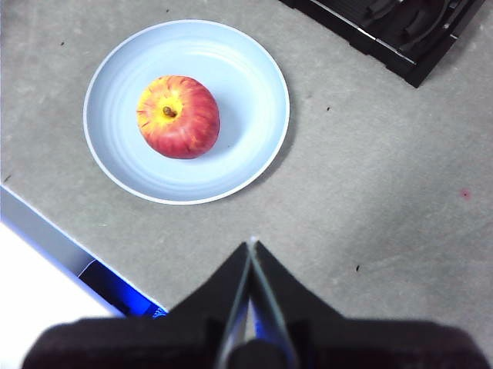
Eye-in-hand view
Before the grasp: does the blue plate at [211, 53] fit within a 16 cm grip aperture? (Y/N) N
